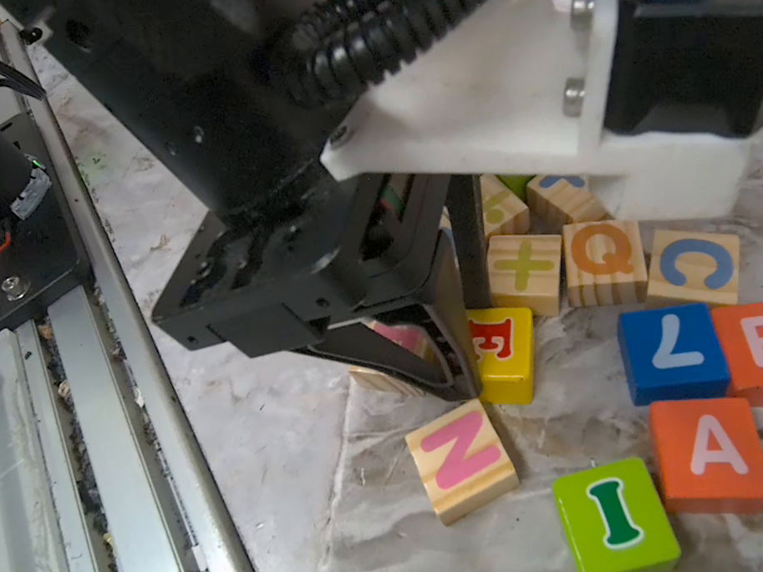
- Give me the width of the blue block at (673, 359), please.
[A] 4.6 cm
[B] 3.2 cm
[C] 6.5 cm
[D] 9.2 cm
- B
